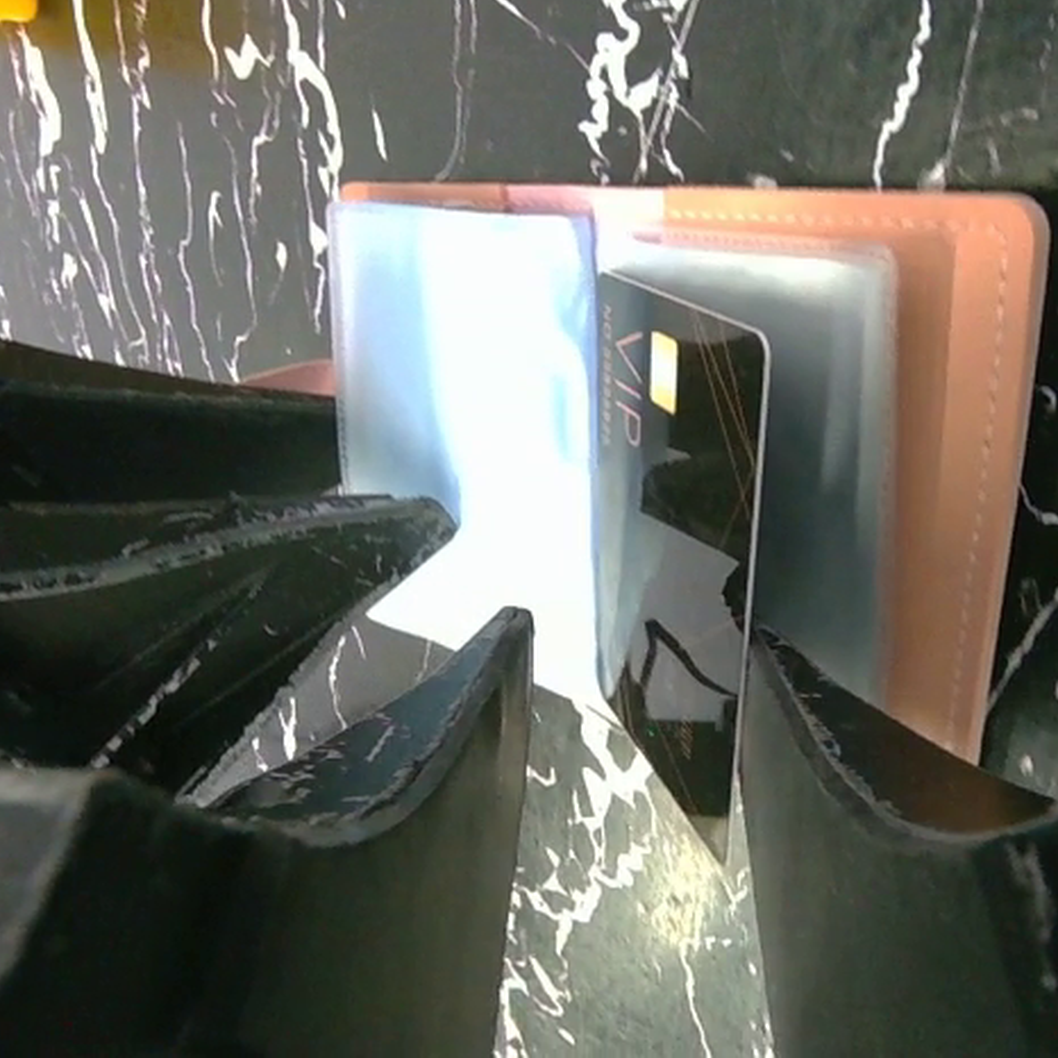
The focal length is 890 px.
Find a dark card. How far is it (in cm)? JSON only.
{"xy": [684, 371], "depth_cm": 13.2}
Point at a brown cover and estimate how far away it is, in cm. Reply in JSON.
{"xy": [966, 250], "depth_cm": 10.5}
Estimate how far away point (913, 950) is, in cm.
5.7
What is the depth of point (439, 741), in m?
0.091
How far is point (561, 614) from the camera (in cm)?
18.0
